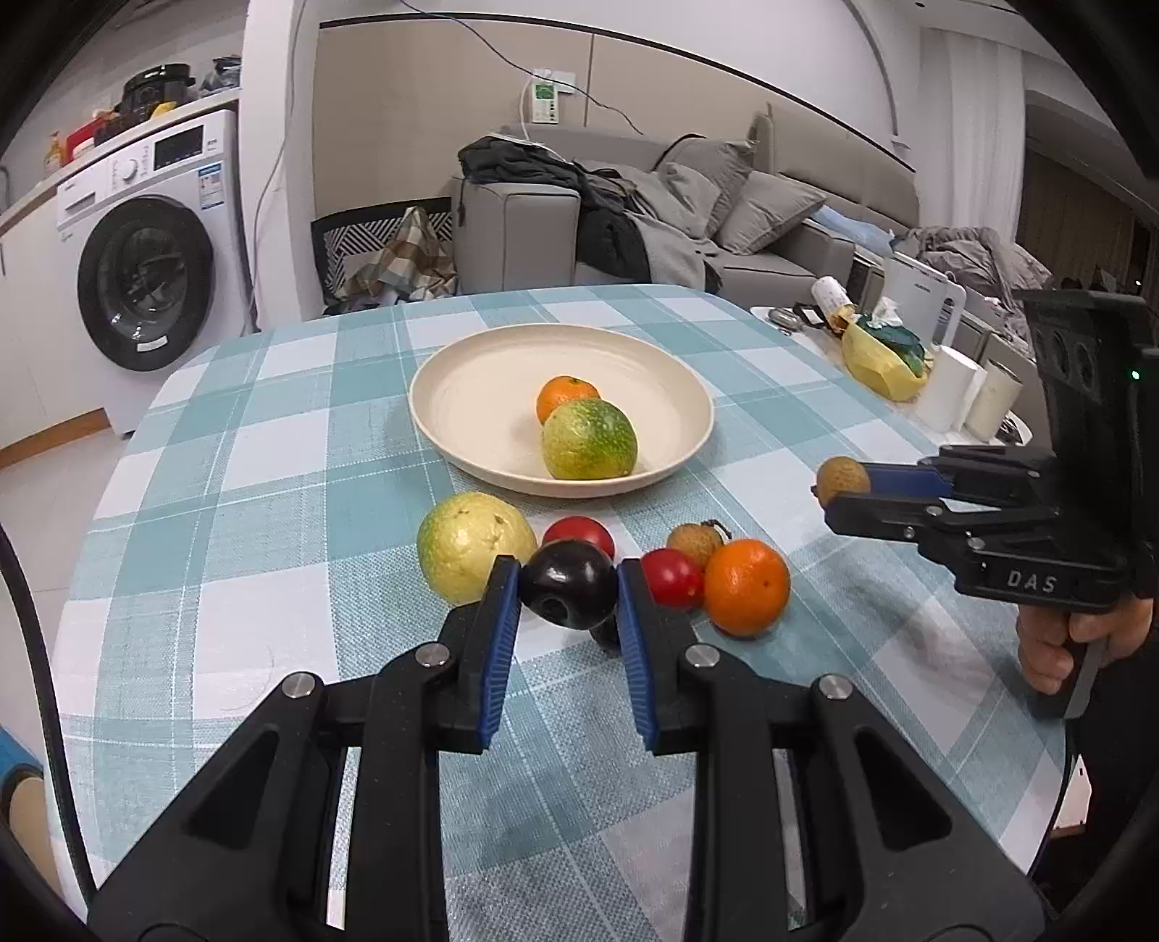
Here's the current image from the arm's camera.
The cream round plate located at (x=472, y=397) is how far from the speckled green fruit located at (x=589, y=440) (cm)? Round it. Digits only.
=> 12
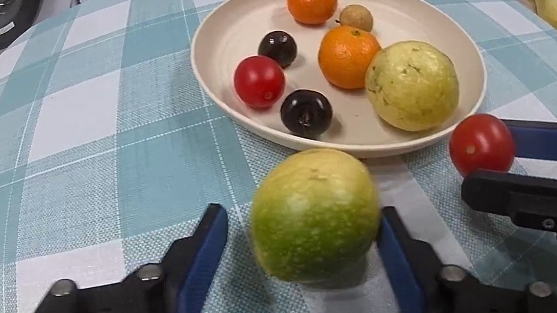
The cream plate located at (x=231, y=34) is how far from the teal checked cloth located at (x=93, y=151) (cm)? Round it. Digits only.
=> 13
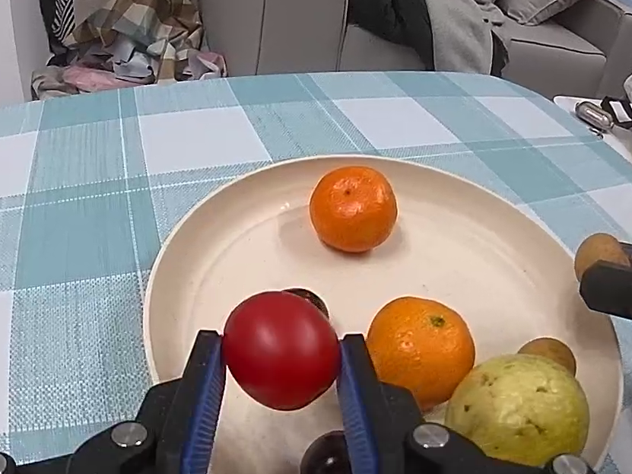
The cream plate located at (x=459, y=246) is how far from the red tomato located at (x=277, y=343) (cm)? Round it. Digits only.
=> 16
